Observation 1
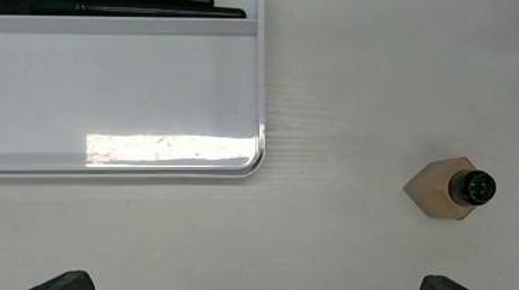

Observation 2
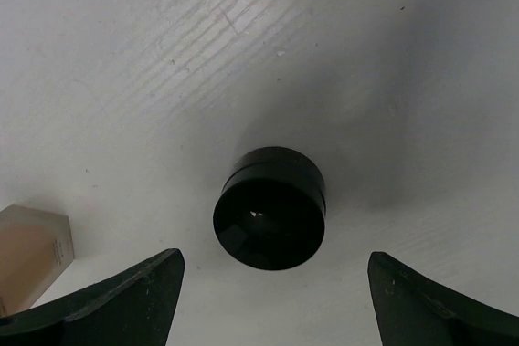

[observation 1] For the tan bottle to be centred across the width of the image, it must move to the left.
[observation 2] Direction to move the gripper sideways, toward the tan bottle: left.
